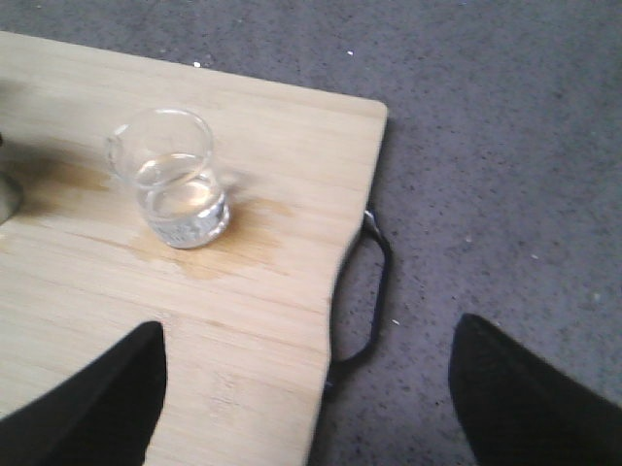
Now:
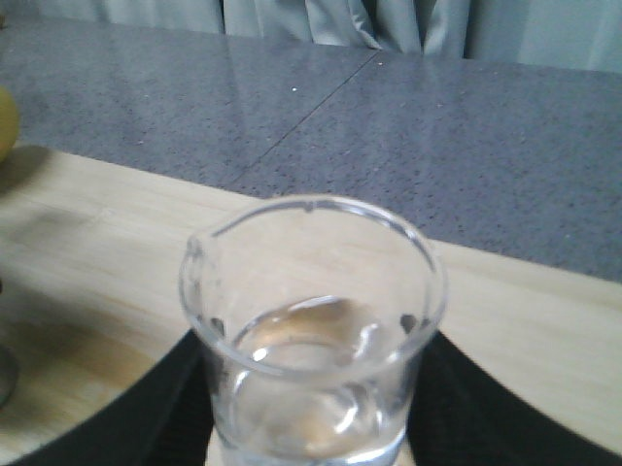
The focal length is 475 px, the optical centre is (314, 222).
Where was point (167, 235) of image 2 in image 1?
[88, 93]
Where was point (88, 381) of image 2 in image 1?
[66, 188]
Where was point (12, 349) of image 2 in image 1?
[10, 177]
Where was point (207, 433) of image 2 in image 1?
on the gripper
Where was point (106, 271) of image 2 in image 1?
[52, 123]
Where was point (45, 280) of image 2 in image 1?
[12, 133]
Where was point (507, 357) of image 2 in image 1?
[303, 149]
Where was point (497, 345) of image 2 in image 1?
[299, 143]
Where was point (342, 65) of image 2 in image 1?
out of view
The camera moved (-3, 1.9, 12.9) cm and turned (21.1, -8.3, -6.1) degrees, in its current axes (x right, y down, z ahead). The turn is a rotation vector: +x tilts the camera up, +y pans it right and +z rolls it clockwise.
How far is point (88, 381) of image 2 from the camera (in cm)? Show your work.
Same point in image 1: (66, 188)
Lens distortion: small
Corrected for the turn = (66, 188) rotated by (-21.1, 8.3, 6.1) degrees = (138, 341)
Disparity in x = 138 − 88 = 50 px
Pixels from centre = 138 − 314 = -176 px
Depth = (focal length × move right − pixels from centre × move ahead) / disparity = (475 × (-3) − (-176) × 12.9) / 50 = (-1425 − (-2270.4)) / 50 = 845.4 / 50 = 16.9 cm
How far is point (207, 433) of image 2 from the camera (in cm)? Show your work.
Same point in image 1: it moves with the camera, so can't triangulate
Depth by eye ≈ 9.8 cm
